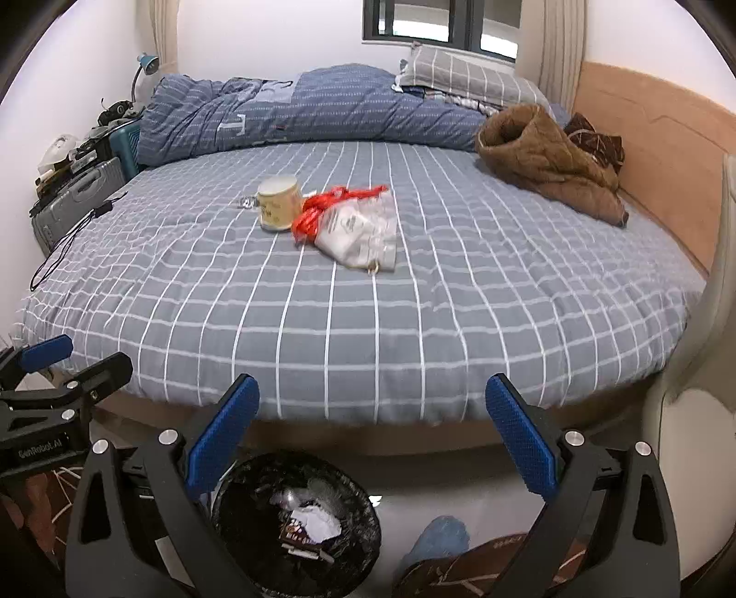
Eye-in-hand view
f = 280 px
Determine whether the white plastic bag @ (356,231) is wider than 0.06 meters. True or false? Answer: True
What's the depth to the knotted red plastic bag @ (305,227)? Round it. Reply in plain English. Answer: The camera is separated from the knotted red plastic bag @ (305,227) by 0.38 meters.
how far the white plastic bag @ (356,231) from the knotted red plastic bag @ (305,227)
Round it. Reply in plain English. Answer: The straight-line distance between the white plastic bag @ (356,231) and the knotted red plastic bag @ (305,227) is 0.08 meters.
